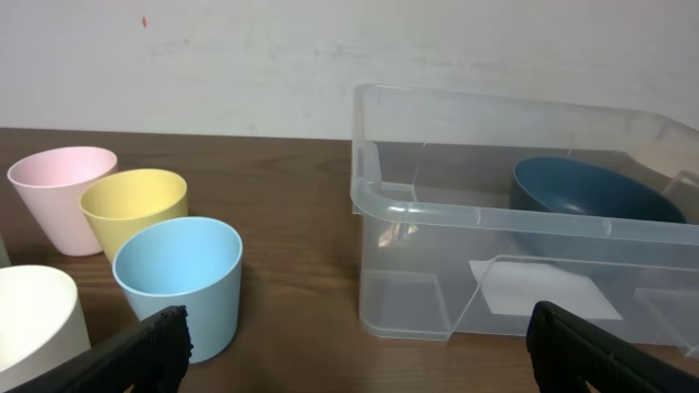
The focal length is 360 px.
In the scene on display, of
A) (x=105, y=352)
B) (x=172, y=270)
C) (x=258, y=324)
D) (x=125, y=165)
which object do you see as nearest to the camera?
(x=105, y=352)

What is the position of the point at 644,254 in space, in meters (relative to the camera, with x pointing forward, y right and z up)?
(0.204, 0.171, -0.033)

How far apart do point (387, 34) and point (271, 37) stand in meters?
0.172

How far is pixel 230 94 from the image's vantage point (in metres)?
0.555

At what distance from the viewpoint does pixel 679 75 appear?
1.999ft

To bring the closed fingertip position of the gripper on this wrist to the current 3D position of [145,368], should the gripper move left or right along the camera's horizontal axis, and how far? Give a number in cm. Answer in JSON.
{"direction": "left", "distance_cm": 3.9}

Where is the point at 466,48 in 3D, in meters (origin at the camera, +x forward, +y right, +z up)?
(0.553, 0.180, 0.233)

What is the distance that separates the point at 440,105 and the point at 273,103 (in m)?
0.289

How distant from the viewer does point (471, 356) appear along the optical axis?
0.278m

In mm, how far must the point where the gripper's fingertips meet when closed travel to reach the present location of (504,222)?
137

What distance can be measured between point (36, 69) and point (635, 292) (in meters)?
0.750

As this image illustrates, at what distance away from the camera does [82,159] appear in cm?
33.8

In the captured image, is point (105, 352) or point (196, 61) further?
point (196, 61)

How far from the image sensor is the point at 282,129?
1.946ft

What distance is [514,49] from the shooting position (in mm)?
561

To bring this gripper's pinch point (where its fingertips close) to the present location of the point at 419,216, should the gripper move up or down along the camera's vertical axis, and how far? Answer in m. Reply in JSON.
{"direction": "up", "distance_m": 0.023}

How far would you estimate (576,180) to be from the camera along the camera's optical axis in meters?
0.425

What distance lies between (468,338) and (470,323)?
0.063 ft

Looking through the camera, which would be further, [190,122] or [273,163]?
[190,122]

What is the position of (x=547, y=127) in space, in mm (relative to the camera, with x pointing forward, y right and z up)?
(439, 244, 88)

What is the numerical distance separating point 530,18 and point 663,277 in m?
0.458

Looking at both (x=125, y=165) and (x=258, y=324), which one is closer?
(x=258, y=324)

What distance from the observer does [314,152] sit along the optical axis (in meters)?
0.565

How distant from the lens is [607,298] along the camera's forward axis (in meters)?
0.248

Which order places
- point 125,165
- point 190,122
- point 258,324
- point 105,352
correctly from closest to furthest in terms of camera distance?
point 105,352 → point 258,324 → point 125,165 → point 190,122

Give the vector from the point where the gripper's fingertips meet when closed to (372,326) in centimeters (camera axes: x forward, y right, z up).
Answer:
(18.7, 1.8, -6.9)

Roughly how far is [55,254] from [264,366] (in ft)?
0.804
